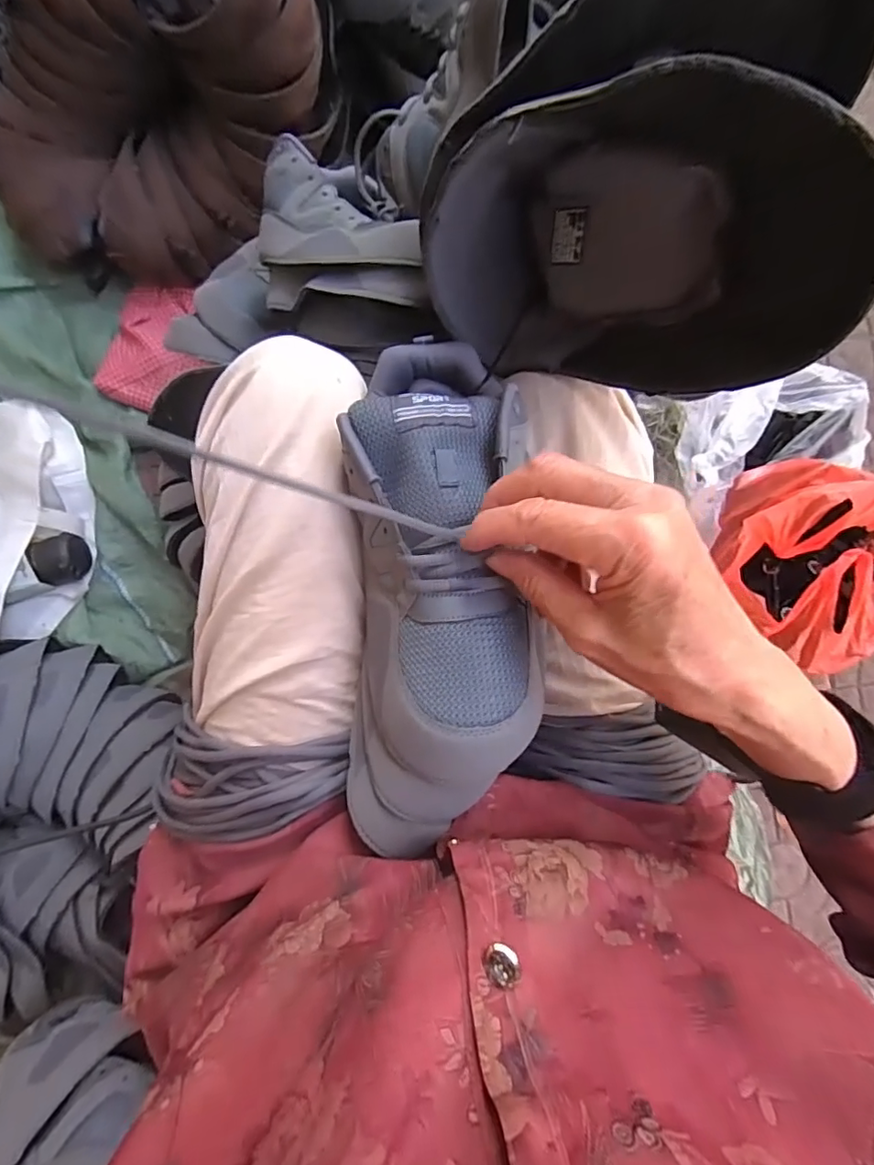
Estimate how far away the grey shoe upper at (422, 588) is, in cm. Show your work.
Opposite edges: (415, 344), (425, 854)
Actual span ≈ 27.2 cm
Span in the image = √((425 − 415)² + (854 − 344)²) = 510 px
Focal length ≈ 540 px
Distance from the camera = focal length × actual span / span in the image = 540 × 27.2 / 510 = 28.8 cm
